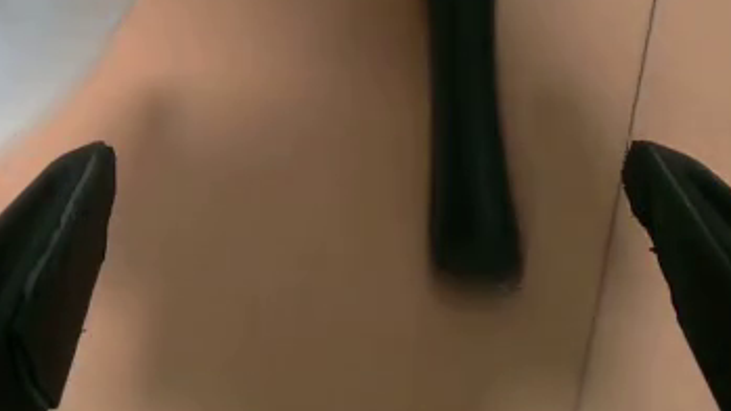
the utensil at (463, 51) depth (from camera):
182 mm
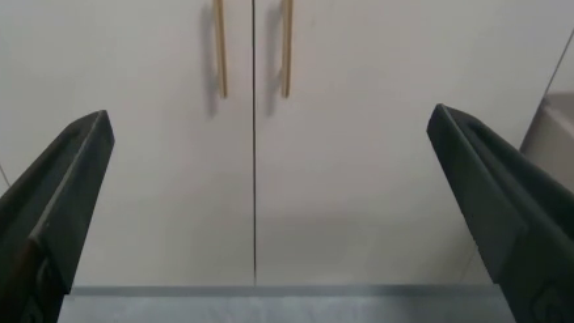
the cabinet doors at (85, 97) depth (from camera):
558 mm
